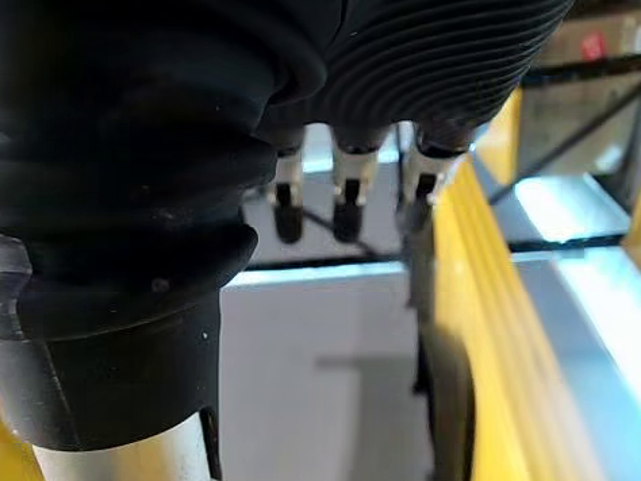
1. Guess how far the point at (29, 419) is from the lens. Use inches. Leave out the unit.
2.6
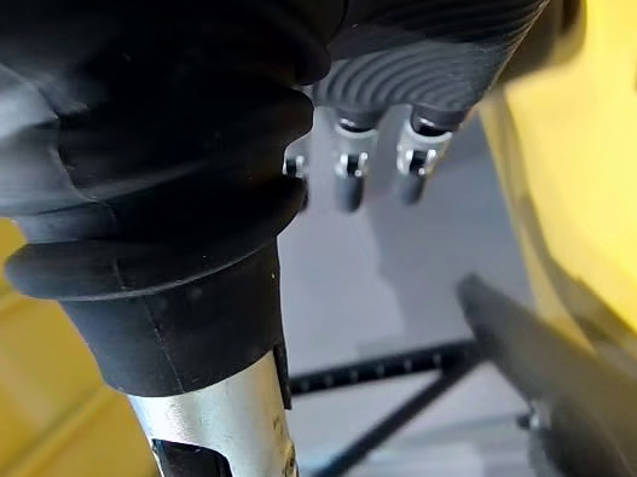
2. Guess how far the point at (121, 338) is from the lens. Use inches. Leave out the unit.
2.7
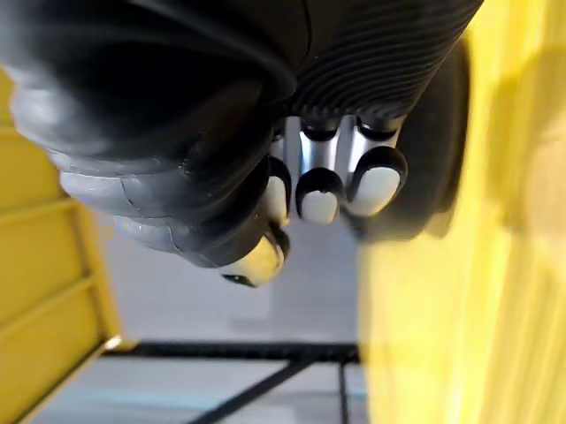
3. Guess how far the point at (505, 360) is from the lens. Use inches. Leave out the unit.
5.4
